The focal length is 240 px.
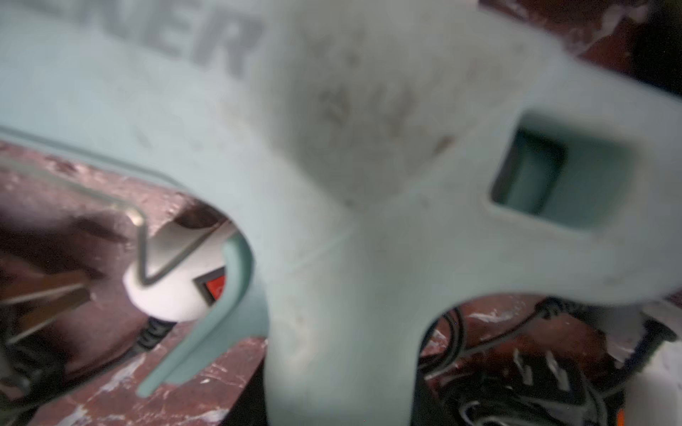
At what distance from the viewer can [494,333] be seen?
0.474ft

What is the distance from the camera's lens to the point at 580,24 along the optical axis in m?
0.098

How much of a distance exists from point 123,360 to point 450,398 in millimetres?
156

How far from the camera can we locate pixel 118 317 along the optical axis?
8.9 cm

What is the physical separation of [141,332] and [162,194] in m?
0.053

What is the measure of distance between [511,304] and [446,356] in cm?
6.1

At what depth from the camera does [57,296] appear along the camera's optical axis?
79 mm

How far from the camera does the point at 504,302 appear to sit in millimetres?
139

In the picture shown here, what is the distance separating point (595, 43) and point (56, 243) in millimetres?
217

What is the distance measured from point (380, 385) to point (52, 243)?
0.352 ft

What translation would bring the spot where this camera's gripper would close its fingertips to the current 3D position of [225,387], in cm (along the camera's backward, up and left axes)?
(-1.5, -2.5, 5.1)

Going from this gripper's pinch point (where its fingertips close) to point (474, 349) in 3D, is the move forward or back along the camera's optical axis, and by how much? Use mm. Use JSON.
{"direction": "forward", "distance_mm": 45}

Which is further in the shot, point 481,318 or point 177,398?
point 481,318

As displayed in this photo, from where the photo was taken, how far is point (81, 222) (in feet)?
0.253

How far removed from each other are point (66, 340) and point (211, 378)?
0.175ft

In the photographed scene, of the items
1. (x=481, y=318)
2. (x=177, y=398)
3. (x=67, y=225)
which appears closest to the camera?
(x=67, y=225)

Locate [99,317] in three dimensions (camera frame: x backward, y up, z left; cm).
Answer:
(-8.7, -3.7, 8.6)

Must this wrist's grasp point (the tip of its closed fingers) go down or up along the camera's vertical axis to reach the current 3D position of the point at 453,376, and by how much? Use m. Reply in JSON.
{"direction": "down", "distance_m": 0.043}

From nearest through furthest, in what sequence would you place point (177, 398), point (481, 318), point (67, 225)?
point (67, 225) → point (177, 398) → point (481, 318)

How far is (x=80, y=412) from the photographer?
0.097 meters

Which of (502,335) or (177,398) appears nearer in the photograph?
(177,398)

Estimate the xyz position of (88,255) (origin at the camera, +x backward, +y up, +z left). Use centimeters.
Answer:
(-8.0, -1.4, 8.3)

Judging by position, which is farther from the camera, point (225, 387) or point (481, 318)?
point (481, 318)

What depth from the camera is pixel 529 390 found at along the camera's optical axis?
0.110m

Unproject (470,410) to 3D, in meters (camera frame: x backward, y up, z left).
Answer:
(-0.118, -0.092, -0.067)

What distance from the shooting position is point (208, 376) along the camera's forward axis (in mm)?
106

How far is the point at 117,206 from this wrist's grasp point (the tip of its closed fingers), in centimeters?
9.0
